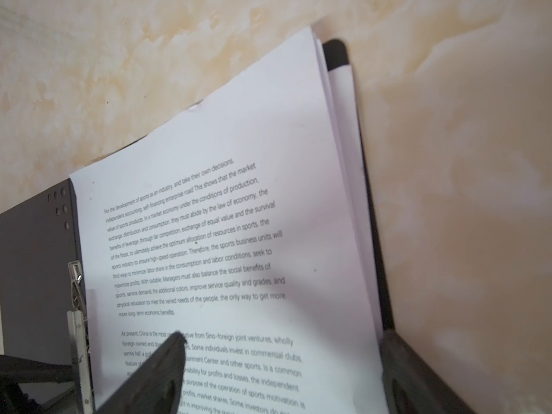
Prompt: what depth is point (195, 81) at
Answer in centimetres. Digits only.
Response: 14.6

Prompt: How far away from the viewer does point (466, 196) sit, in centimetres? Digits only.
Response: 8.3

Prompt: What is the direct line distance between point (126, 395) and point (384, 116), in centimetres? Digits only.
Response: 11.6

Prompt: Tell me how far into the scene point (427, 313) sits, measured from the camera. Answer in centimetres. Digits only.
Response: 9.0

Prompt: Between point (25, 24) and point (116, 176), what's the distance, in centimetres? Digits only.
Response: 24.2

